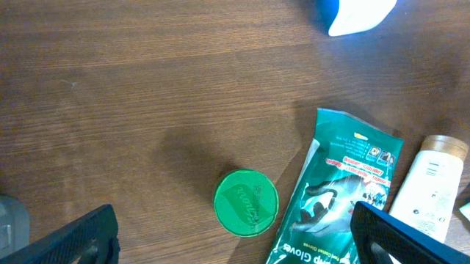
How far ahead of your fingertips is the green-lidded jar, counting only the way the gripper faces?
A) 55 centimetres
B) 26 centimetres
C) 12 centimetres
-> C
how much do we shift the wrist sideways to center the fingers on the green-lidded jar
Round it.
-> 1 centimetre to the right
